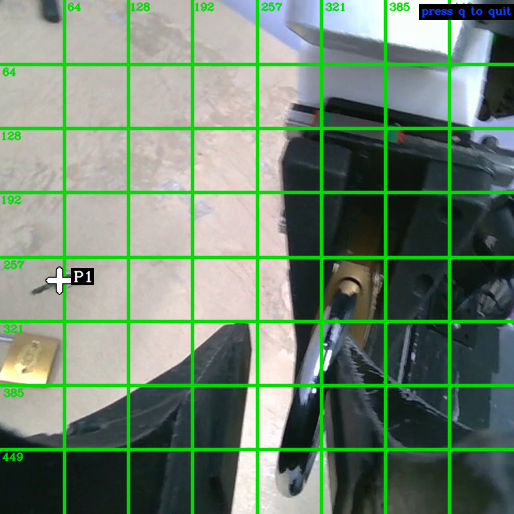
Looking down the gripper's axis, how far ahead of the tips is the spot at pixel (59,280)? 16 cm
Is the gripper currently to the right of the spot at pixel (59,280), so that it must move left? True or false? True
